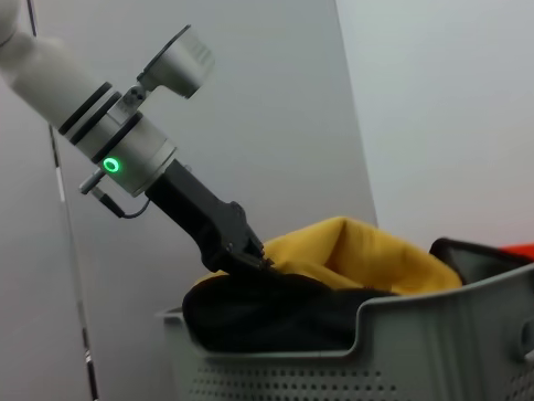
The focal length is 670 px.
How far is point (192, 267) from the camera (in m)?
0.808
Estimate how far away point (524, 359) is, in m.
0.496
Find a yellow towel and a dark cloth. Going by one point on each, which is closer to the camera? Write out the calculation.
Yellow towel: at (343, 252), depth ≈ 61.7 cm
Dark cloth: at (279, 312), depth ≈ 55.4 cm
Comparison: 55.4 < 61.7
Answer: dark cloth
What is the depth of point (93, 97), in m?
0.530
